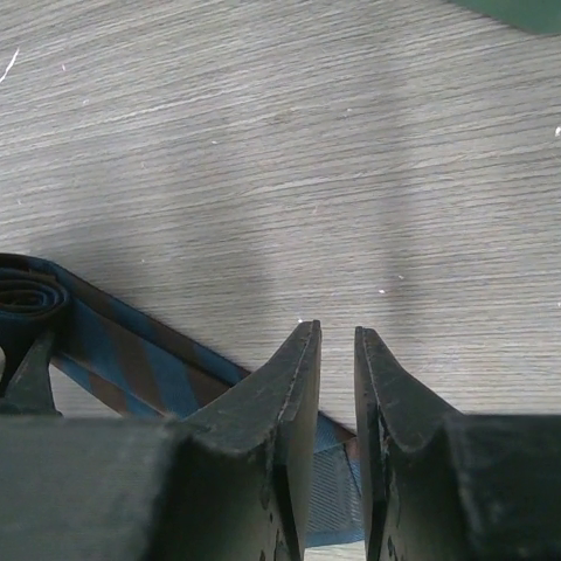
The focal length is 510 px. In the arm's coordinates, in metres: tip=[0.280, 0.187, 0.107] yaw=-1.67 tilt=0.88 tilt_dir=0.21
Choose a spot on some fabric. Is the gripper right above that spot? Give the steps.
Fabric: at (132, 361)
Spot straight below the gripper: (406, 307)
Gap right in the picture ~ -0.147 m
Gap up in the picture ~ -0.035 m
Picture right, in the arm's axes = (cos(yaw), sin(yaw)) = (cos(-1.67), sin(-1.67)) = (-0.099, -0.995)
Picture up, in the arm's axes = (-sin(yaw), cos(yaw)) = (0.995, -0.099)
Move = gap right * picture right + gap up * picture up = -0.147 * (-0.099, -0.995) + (-0.035) * (0.995, -0.099) = (-0.020, 0.150) m
Goal = tip + move = (0.280, 0.187) + (-0.020, 0.150) = (0.260, 0.337) m
Length of the move = sqrt((-0.020)**2 + 0.150**2) = 0.151 m
Lined up (within 0.02 m)? 0.151 >= 0.02, so no
